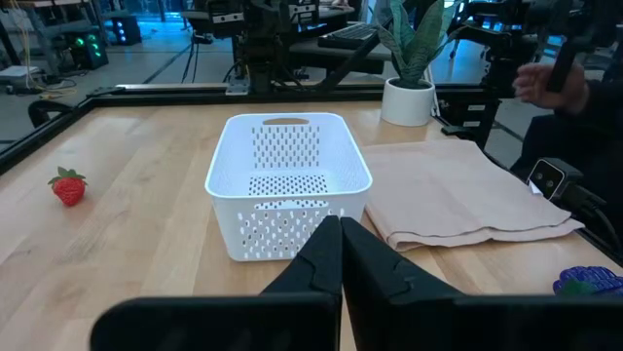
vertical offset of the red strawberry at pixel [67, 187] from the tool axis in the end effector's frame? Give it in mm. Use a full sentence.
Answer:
The up/down offset of the red strawberry at pixel [67, 187] from the tool axis, in the gripper's own frame, is 80 millimetres down.
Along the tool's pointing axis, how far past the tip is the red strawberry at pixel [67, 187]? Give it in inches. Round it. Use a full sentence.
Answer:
For the fingertips to be even with the red strawberry at pixel [67, 187], the arm must advance 10 inches.
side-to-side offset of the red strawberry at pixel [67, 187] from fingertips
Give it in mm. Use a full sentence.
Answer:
For the fingers to line up with the red strawberry at pixel [67, 187], the hand should shift 300 millimetres left.
